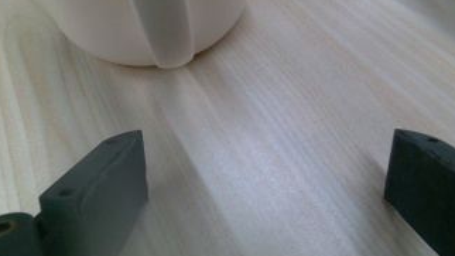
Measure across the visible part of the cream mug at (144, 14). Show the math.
Real span: about 7.2 cm
Opposite edges: (51, 14), (239, 14)
Apparent span = 239 - 51 = 188 px
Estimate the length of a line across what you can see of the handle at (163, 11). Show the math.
Real span: about 1.1 cm
Opposite edges: (136, 15), (188, 8)
Apparent span = sqrt((188 - 136)^2 + (15 - 8)^2) = 52 px
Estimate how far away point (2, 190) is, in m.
0.11
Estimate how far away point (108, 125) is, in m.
0.12
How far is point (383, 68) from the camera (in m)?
0.13
